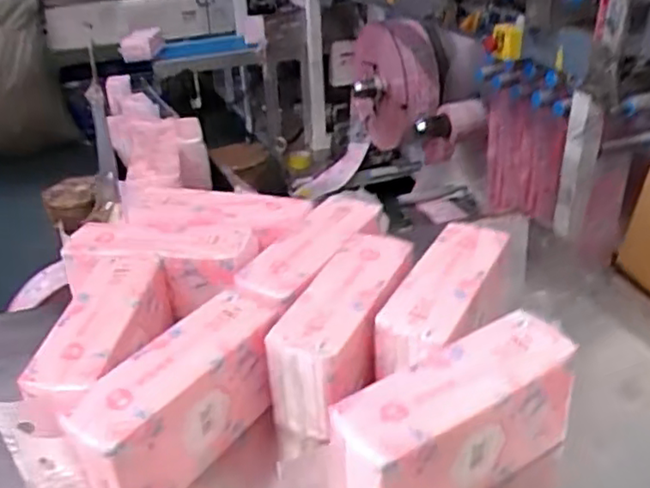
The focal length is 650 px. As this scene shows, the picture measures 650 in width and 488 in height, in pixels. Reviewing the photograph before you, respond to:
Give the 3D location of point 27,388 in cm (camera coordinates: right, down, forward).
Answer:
(-30.7, 14.9, 65.6)

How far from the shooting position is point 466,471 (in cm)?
63.1

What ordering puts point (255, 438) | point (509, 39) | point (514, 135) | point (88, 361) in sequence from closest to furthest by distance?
point (88, 361) < point (255, 438) < point (509, 39) < point (514, 135)

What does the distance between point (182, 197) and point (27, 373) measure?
0.376 m

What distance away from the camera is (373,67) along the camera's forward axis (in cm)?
254.1

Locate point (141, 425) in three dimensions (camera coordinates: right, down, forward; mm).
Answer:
(-174, 172, 605)

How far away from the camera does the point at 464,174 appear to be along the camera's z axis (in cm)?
248.9

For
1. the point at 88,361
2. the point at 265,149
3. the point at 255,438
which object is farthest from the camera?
the point at 265,149

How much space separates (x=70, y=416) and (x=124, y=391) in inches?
2.12

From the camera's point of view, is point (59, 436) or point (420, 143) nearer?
point (59, 436)

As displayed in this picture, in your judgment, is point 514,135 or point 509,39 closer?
point 509,39

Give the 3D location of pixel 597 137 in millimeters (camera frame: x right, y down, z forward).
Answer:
(589, -229, 1449)

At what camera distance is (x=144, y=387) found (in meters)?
0.638

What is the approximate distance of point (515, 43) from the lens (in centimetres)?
160.3

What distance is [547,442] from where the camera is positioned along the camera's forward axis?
0.703 meters

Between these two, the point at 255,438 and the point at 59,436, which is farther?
the point at 255,438

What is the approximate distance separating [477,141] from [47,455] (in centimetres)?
196.8

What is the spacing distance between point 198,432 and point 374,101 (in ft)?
6.898

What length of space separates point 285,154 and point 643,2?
1.802 m

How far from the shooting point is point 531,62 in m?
1.618

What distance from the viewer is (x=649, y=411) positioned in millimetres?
799

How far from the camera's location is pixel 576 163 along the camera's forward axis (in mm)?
1476

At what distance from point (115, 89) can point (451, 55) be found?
112.3cm
